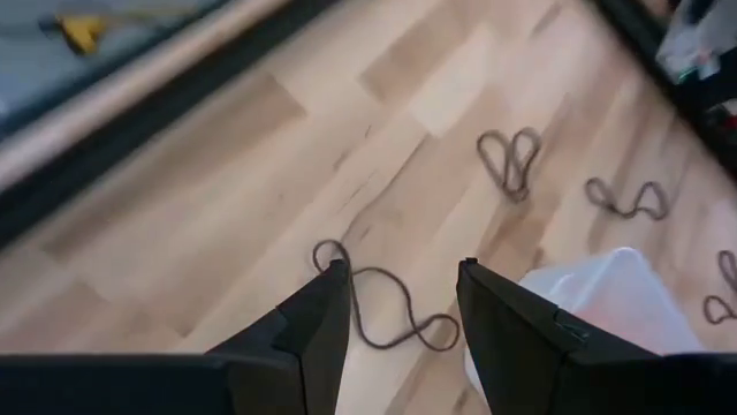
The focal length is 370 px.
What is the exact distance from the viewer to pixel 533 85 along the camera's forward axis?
1.268 ft

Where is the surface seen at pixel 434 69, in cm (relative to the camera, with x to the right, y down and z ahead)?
(5.7, -12.8, 33.6)

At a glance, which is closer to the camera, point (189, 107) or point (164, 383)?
point (164, 383)

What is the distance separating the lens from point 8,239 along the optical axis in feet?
0.620

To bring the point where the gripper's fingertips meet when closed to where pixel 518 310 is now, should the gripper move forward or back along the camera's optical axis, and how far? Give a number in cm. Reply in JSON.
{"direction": "back", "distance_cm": 3.6}

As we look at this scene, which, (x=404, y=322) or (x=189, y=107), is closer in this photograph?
(x=189, y=107)

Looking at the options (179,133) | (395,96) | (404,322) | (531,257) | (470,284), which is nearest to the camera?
(470,284)

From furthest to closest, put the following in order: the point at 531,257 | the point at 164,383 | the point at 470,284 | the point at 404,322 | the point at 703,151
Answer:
the point at 703,151 > the point at 531,257 > the point at 404,322 > the point at 470,284 > the point at 164,383

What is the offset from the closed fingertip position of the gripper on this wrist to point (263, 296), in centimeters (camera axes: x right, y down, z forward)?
(-7.9, 3.5, 12.6)

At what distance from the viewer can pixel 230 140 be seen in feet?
0.816

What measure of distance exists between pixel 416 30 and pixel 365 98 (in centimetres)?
9.4

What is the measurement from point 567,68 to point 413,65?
8.13 inches

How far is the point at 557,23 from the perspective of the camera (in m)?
0.428

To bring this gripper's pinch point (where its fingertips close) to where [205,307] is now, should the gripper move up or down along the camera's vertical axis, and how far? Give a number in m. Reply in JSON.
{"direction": "down", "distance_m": 0.038}

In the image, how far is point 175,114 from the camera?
232 millimetres

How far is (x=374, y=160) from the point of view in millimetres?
290

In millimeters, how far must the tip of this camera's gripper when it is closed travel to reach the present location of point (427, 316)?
183

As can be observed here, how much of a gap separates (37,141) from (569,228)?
0.411 metres

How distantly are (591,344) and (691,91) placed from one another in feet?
1.927

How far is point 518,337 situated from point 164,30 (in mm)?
281

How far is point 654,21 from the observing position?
48.8cm

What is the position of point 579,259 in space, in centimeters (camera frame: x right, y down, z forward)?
(20.2, 4.7, 36.0)

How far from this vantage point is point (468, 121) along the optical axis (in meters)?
0.339

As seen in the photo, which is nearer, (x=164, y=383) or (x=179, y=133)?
(x=164, y=383)

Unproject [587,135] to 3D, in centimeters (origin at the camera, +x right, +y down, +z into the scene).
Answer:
(23.7, -8.3, 40.6)

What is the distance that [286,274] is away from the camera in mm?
245

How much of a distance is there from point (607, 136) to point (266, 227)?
0.391 metres
